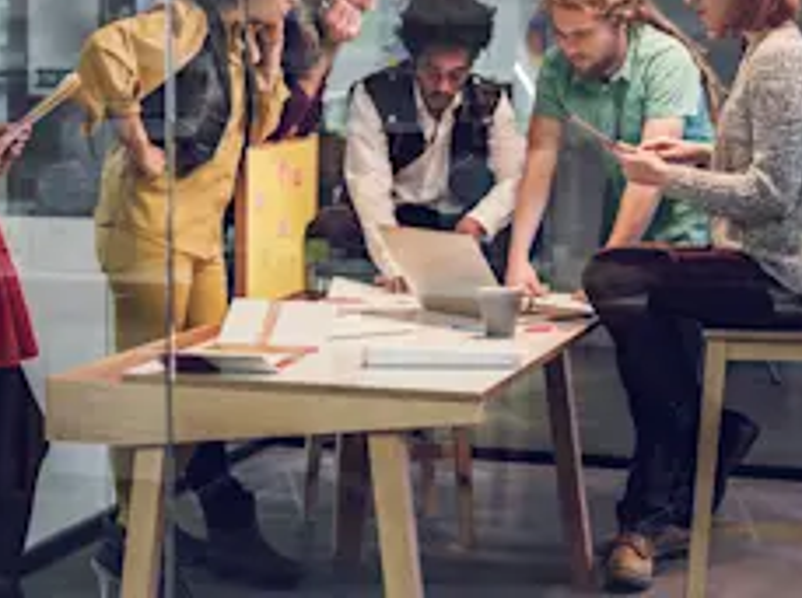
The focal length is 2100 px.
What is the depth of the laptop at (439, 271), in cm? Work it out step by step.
Edge pixels: (383, 228), (478, 316)
True size ≈ 26.2 cm
Size in the image = √((478 - 383)² + (316 - 228)²) = 129 px
Distance from the camera = focal length × true size / size in the image = 2100 × 26.2 / 129 = 426.5 cm
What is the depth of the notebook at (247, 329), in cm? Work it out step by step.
Edge pixels: (164, 353), (315, 352)
True size ≈ 31.8 cm
Size in the image = √((315 - 164)² + (353 - 352)²) = 151 px
Distance from the camera = focal length × true size / size in the image = 2100 × 31.8 / 151 = 442.3 cm
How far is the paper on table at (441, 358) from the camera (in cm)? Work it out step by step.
Edge pixels: (363, 356), (520, 358)
True size ≈ 31.7 cm
Size in the image = √((520 - 363)² + (358 - 356)²) = 157 px
Distance from the camera = focal length × true size / size in the image = 2100 × 31.7 / 157 = 424.0 cm
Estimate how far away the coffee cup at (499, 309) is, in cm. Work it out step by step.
Edge pixels: (499, 286), (499, 338)
True size ≈ 10.4 cm
Size in the image = 338 - 286 = 52 px
Distance from the camera = focal length × true size / size in the image = 2100 × 10.4 / 52 = 420.0 cm
